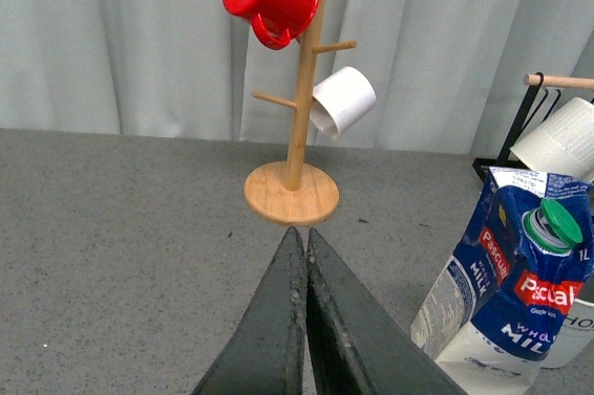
- Would a 100mm slot accommodate the cup at [345, 96] widthwise?
= yes
- depth of the cup at [345, 96]
Use mm. Just the number.
= 497
- Can you estimate how long the cup at [345, 96] is (mm)? Just the number.
= 92
